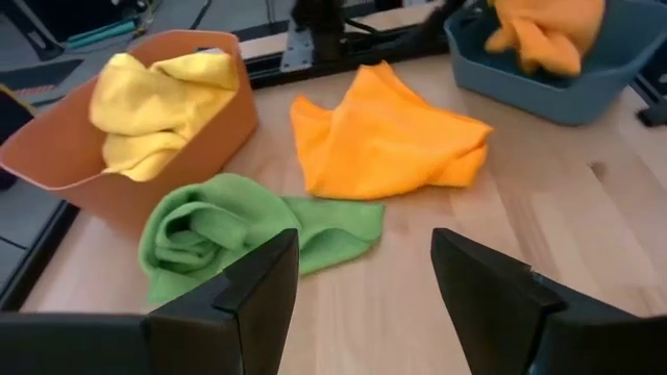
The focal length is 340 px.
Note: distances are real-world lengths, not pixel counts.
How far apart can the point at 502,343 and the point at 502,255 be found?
0.072 ft

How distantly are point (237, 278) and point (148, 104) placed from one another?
0.437 meters

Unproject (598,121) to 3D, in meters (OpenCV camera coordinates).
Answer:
(0.291, -0.077, 0.370)

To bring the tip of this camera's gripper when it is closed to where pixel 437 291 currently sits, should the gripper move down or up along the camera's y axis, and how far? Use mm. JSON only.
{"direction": "down", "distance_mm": 68}

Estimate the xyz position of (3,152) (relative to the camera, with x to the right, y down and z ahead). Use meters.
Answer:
(-0.360, -0.042, 0.362)

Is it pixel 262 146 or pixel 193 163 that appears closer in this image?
pixel 193 163

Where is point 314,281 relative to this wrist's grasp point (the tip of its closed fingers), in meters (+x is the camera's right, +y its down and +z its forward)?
(-0.031, 0.068, 0.214)

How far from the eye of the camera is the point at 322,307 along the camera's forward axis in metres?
0.305

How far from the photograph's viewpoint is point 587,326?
0.162 ft

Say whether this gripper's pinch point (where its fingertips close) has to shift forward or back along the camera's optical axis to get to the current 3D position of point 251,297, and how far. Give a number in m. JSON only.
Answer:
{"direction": "back", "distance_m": 0.045}

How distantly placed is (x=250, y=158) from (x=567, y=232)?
0.368 metres

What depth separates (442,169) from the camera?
1.119ft

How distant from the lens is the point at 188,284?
326 mm

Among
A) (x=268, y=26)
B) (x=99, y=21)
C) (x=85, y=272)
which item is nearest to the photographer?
(x=85, y=272)

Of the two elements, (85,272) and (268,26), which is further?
(268,26)

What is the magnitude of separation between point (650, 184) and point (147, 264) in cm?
47.6

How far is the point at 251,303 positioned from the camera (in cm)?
6.4

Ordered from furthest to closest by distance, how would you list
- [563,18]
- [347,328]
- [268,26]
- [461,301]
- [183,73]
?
[268,26] > [183,73] > [563,18] > [347,328] > [461,301]

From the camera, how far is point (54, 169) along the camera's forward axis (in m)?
0.407

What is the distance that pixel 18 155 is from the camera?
371mm

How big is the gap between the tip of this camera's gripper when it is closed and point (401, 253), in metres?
0.223

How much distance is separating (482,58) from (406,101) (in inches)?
4.86

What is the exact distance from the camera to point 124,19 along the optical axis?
145.68 inches

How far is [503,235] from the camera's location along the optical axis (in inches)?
12.22

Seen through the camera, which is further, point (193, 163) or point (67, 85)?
point (67, 85)

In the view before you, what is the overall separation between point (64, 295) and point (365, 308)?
34.6 centimetres

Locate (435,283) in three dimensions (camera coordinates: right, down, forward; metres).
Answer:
(0.087, 0.082, 0.297)
